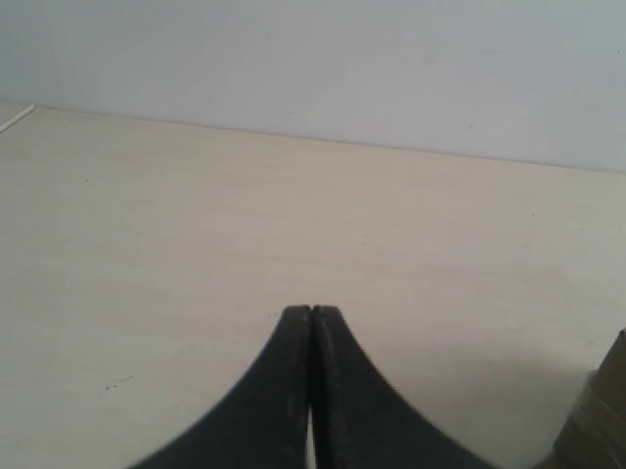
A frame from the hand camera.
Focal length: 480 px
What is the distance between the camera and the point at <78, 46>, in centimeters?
64.0cm
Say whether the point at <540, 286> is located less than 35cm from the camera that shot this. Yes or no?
no
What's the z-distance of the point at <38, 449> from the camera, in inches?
10.8in
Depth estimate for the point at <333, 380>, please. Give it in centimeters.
8.2cm
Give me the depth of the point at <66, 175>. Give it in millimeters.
533mm
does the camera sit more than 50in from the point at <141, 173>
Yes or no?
no
